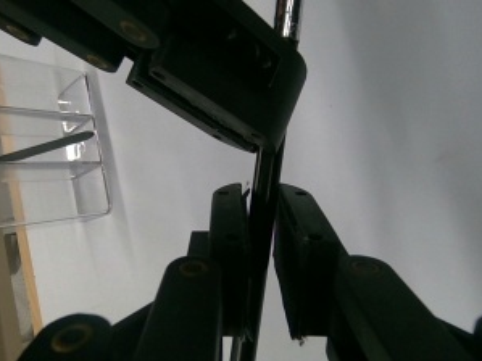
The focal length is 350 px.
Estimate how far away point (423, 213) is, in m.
0.145
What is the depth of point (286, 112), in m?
0.087
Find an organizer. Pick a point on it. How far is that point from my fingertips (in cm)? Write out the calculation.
Where the fingertips would meet: at (252, 216), depth ≈ 11.4 cm
Organizer: at (10, 103), depth ≈ 25.0 cm
Forward = object depth − fingertip depth = 25.0 − 11.4 = 13.6 cm
Right of the fingertips ≈ -16.3 cm
Down from the fingertips ≈ -7.2 cm
Straight-line distance = √(forward² + right² + down²) = √(13.6² + (-16.3)² + (-7.2)²) = 22.4 cm
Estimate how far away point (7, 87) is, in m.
0.251
